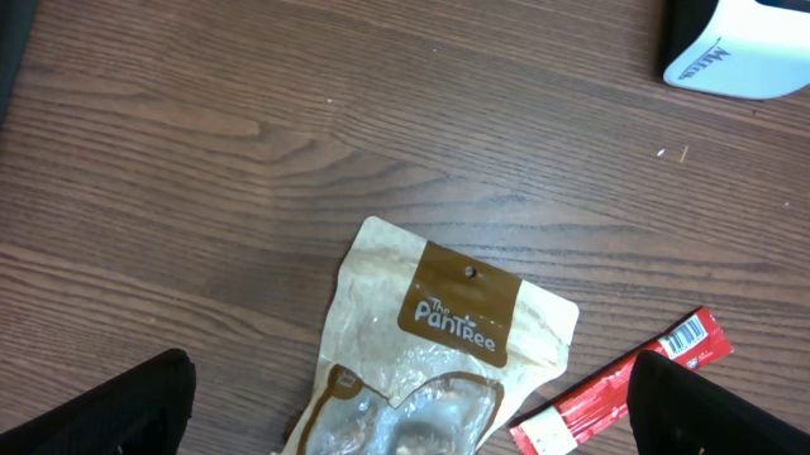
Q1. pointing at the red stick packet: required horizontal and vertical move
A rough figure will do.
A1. 12 cm right, 15 cm down.

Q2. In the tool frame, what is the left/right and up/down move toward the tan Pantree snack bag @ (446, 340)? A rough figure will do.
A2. 2 cm right, 10 cm down.

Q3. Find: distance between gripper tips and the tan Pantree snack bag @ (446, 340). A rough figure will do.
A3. Approx. 16 cm.

